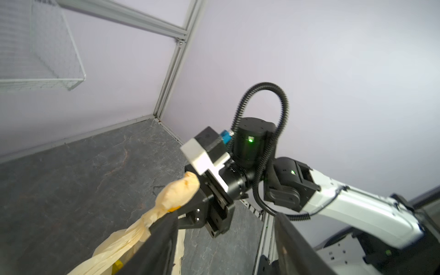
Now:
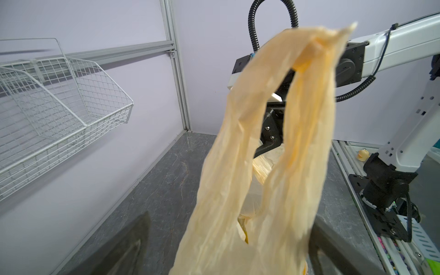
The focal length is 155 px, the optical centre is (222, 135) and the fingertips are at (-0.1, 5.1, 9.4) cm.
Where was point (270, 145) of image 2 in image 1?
[190, 224]
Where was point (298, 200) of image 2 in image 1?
out of view
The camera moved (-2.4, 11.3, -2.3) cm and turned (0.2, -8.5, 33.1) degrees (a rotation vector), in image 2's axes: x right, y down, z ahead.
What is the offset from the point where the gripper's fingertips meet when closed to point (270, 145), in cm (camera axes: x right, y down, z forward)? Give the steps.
In image 1: (190, 224)
Lens distortion: small
With the camera's turn undone = (190, 224) rotated by (-0.2, 8.5, -33.1) degrees = (266, 222)
Disparity in y = 222 - 145 = 77 px
Pixels from centre = 222 - 135 = 87 px
Depth = (focal length * move down - pixels from centre * move ahead) / disparity = (155 * 11.3 - 87 * (-2.3)) / 77 = (1751.5 - (-200.1)) / 77 = 1951.6 / 77 = 25.3 cm
Right of the camera = (x - centre x) * depth / focal length = (270 - 222) * 25.3 / 155 = 7.8 cm
Down from the camera = (y - centre y) * depth / focal length = (145 - 135) * 25.3 / 155 = 1.6 cm
Offset = (right, down, depth) - fingertips = (7.8, 1.6, 25.3) - (-0.1, 5.1, 9.4) = (7.9, -3.5, 15.9) cm
Between the fingers? no
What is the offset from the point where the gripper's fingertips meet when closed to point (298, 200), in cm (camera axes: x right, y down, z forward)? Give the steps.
In image 1: out of view, so can't triangulate
Estimated depth ≈ 7.6 cm
Right of the camera ≈ 3.7 cm
Down from the camera ≈ 3.0 cm
Offset = (right, down, depth) - fingertips = (3.7, 3.0, 7.6) - (-0.1, 5.1, 9.4) = (3.8, -2.1, -1.8) cm
Between the fingers? no
